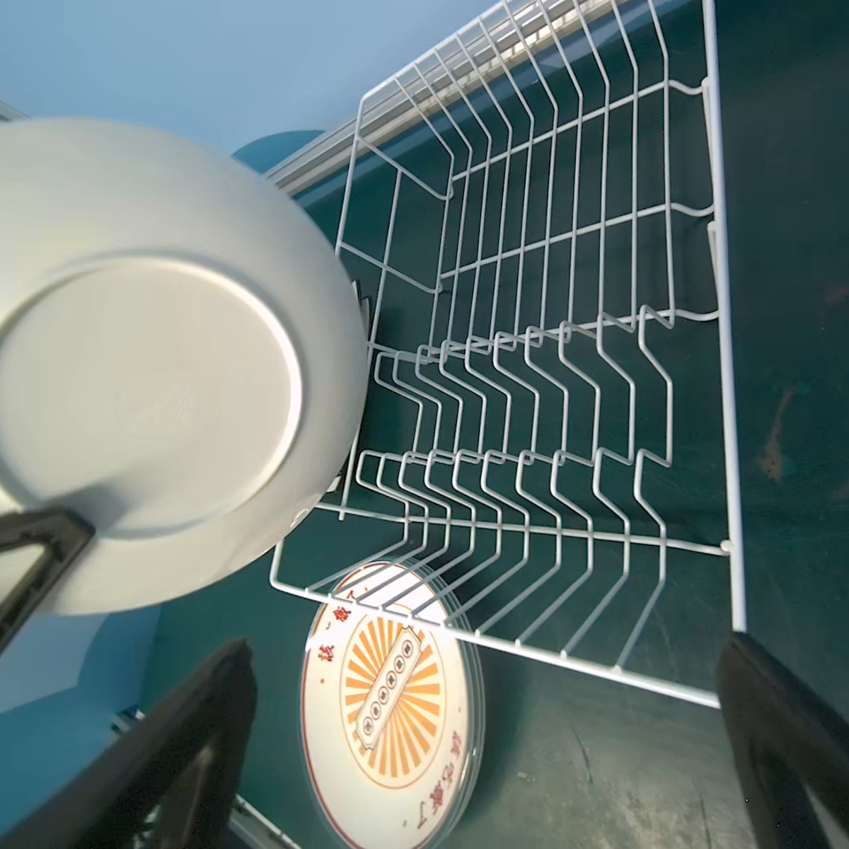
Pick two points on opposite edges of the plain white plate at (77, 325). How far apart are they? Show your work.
Physical size ≈ 18.6 cm
Edges: (78, 119), (78, 612)
Size in pixels = 612 − 119 = 493 px
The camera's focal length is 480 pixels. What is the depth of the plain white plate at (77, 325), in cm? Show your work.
Distance from the camera = focal length × physical size ÷ size in pixels = 480 × 18.6 ÷ 493 = 18.1 cm
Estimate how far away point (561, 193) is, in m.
0.431
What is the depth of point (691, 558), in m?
0.302
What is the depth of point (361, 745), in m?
0.400
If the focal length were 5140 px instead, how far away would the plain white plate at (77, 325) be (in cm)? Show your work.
Distance from the camera = focal length × physical size ÷ size in pixels = 5140 × 18.6 ÷ 493 = 193.9 cm
